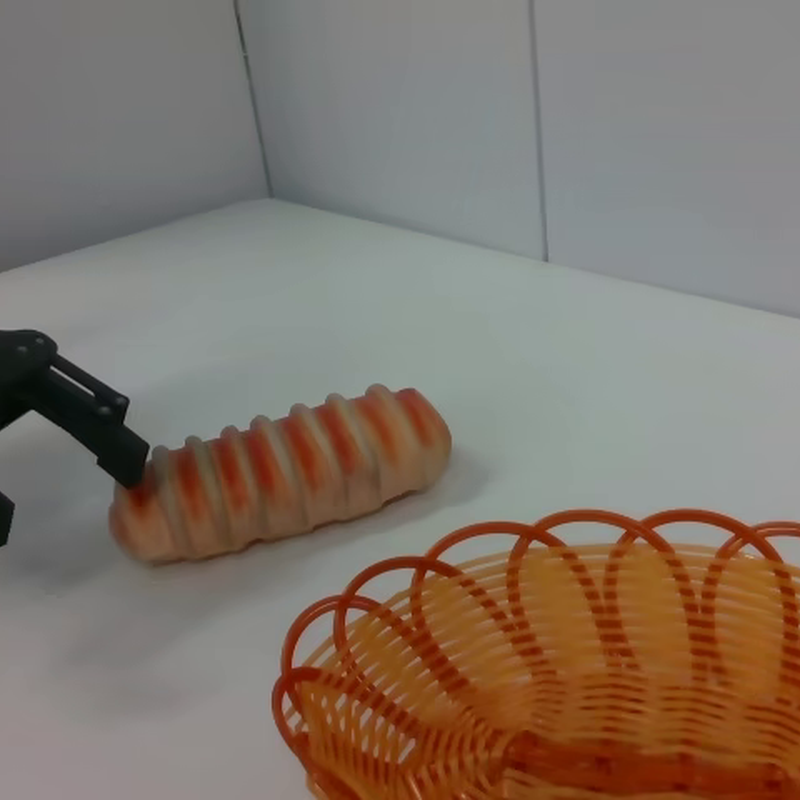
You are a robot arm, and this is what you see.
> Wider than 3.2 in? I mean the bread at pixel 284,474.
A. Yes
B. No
B
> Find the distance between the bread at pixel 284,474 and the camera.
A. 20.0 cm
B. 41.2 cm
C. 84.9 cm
B
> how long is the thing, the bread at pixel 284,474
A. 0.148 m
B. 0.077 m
A
